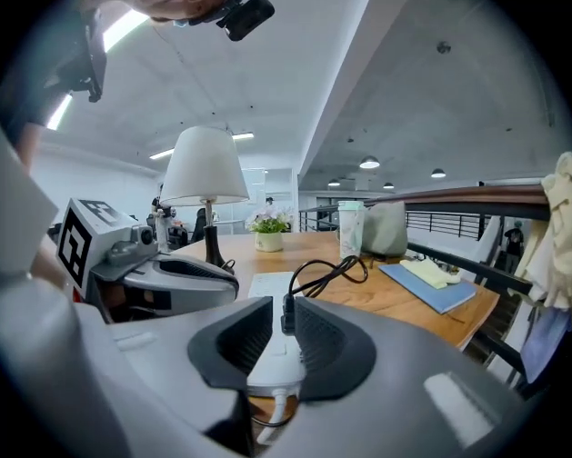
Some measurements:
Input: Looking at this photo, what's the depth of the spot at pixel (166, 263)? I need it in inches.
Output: 4.8 in.
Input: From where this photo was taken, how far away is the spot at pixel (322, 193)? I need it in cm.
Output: It's 586.1 cm away.
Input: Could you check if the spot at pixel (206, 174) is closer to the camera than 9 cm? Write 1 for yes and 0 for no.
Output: 0
